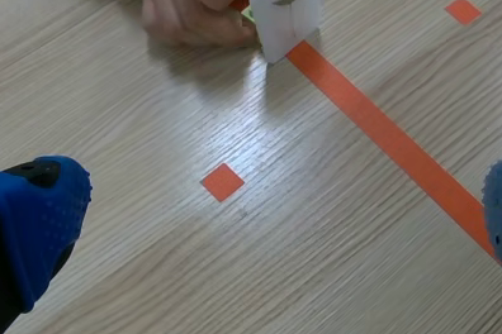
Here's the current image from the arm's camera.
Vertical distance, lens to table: 28.7 centimeters
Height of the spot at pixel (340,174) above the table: 0.0 centimeters
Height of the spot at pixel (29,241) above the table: 20.0 centimeters
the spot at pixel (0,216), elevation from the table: 20.9 centimeters
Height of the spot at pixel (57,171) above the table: 19.8 centimeters
